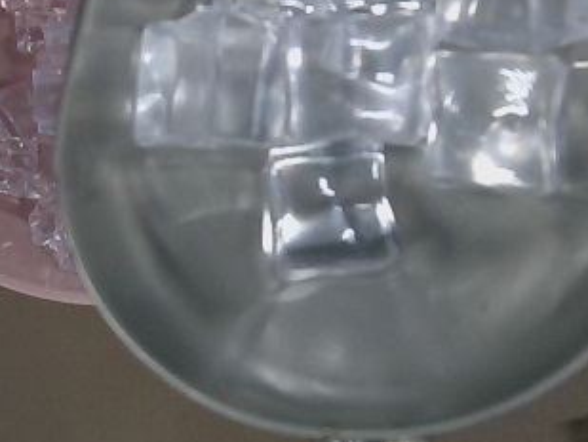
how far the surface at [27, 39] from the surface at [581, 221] About 26.6 cm apart.
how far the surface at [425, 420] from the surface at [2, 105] About 25.9 cm apart.
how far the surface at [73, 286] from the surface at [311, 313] About 17.7 cm apart.
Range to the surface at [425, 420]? The depth is 13.6 cm.
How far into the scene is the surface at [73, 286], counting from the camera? Its depth is about 30.9 cm.
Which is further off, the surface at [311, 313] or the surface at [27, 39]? The surface at [27, 39] is farther.
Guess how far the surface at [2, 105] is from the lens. 34.4 cm.
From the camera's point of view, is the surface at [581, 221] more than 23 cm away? no
